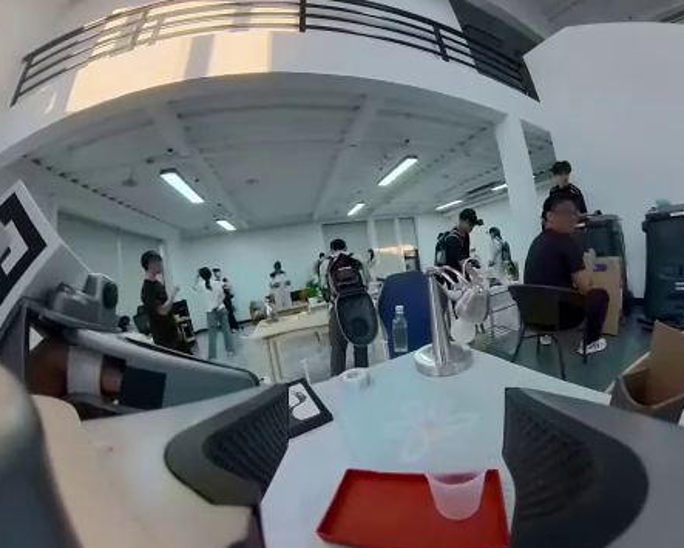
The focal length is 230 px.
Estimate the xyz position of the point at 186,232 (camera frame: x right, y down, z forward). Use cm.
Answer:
(-382.0, -100.0, 537.7)

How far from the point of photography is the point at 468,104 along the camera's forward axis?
171.0cm

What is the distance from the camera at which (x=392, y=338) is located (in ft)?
3.979

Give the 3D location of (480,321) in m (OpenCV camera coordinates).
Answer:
(0.226, 0.080, 0.333)

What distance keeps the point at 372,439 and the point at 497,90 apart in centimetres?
309.0

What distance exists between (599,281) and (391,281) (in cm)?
177.7

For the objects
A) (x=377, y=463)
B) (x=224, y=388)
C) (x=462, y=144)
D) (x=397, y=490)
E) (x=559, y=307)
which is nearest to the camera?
(x=224, y=388)

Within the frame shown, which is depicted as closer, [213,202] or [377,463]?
[377,463]

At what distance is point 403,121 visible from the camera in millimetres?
2436

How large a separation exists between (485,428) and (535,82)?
3.839 m

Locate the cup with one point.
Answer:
(457, 496)

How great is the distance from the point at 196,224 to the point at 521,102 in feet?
20.781

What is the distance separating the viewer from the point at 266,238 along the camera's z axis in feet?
18.339

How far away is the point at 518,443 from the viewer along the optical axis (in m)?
0.051

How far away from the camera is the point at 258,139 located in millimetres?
2575

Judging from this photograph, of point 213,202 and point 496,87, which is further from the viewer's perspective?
point 213,202

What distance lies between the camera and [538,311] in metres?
1.001

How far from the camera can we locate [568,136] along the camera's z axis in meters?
1.656
